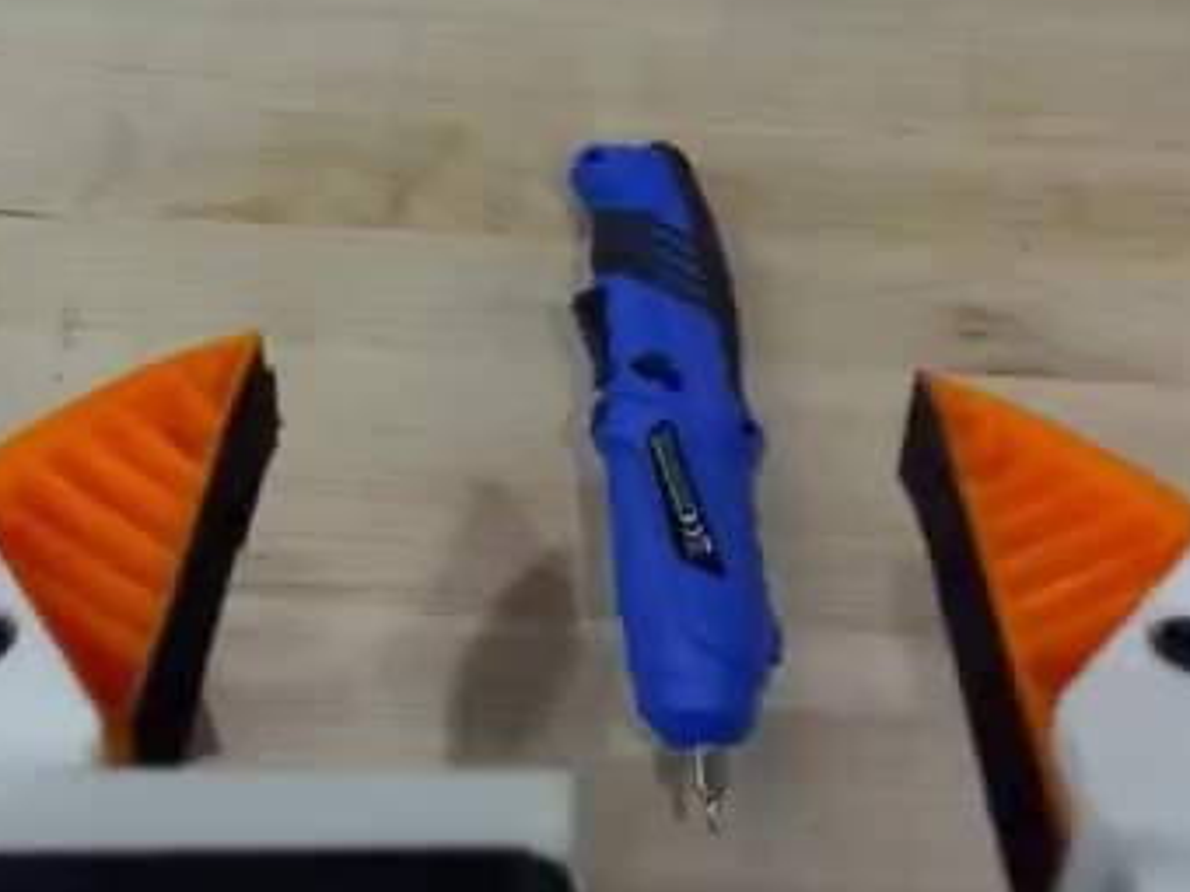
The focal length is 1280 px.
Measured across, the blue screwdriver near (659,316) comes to 46 mm.
